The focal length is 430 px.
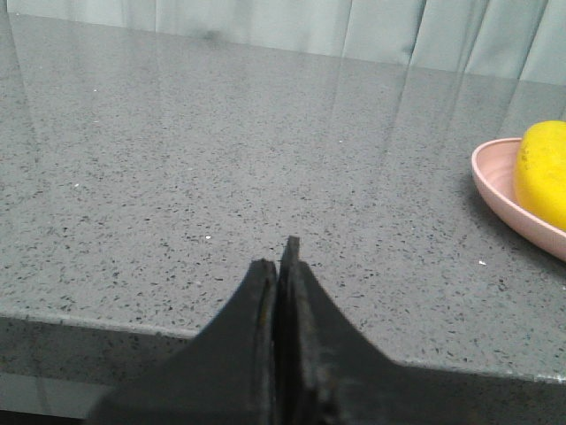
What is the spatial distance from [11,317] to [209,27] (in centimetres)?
64.5

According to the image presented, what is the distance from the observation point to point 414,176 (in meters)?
0.353

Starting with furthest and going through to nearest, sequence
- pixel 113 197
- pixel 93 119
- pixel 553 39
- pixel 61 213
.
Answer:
pixel 553 39 → pixel 93 119 → pixel 113 197 → pixel 61 213

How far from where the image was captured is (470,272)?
0.247 metres

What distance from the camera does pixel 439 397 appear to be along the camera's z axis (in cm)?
6.1

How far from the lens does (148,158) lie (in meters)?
0.327

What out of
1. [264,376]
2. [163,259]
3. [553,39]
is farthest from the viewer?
[553,39]

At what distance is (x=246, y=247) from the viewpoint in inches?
9.62

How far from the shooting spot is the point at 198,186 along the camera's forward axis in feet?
0.982

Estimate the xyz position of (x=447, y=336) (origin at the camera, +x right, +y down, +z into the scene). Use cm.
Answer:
(7.6, 6.6, 20.3)

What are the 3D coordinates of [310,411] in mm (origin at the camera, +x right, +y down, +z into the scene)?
(4, 32, 63)

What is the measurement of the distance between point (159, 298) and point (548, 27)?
0.770 meters

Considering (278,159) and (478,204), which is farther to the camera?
(278,159)

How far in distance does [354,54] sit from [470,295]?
0.590m

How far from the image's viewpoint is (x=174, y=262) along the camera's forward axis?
22.6 centimetres

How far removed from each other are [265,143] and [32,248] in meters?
0.203

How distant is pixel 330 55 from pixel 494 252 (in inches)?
21.85

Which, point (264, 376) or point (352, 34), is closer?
point (264, 376)

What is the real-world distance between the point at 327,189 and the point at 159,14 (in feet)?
1.851

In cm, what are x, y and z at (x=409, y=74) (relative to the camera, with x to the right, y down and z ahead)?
(19.8, -18.5, 68.4)

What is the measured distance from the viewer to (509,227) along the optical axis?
29.7 centimetres

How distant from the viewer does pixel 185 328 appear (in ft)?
0.621

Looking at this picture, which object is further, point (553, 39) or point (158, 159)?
point (553, 39)
